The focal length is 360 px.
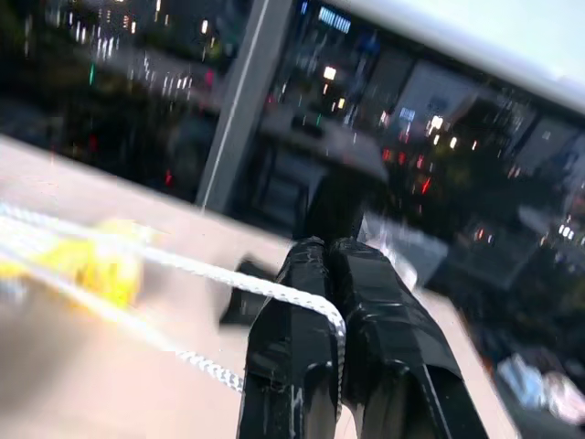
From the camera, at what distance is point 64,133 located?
1.045 m

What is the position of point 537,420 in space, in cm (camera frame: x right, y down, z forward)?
(62.3, 50.2, 89.1)

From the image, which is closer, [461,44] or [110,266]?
[110,266]

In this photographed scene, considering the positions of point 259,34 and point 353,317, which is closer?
point 353,317

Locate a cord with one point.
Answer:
[273, 290]

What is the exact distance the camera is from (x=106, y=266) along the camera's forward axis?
1.183 feet

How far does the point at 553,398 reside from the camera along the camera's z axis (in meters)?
0.938

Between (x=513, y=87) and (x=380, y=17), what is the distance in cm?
35.8

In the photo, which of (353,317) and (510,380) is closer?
(353,317)

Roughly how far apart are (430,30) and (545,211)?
668mm

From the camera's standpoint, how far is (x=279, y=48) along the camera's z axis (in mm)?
790

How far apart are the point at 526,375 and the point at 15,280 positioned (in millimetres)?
1157

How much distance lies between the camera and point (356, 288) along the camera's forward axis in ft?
0.211

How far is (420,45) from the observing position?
2.718 feet

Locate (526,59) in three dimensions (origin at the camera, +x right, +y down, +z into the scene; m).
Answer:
(0.516, -0.347, 0.772)

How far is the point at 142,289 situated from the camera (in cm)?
41.1

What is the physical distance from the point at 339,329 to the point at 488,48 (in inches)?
35.97

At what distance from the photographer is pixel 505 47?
76.5 centimetres
